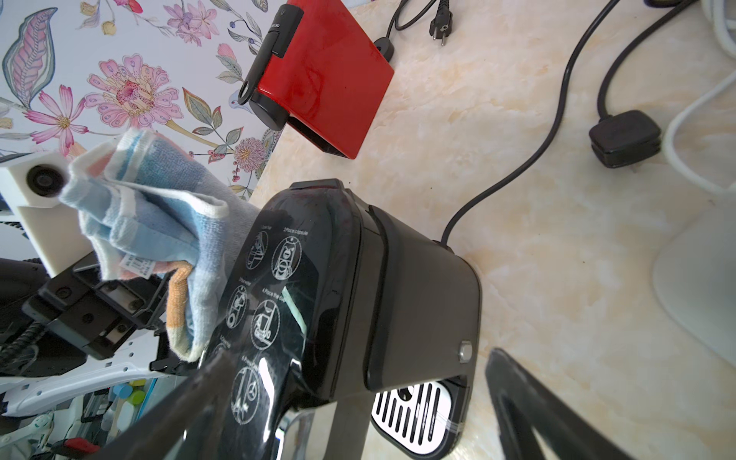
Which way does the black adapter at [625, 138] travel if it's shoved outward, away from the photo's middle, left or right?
right
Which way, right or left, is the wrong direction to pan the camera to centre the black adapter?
left
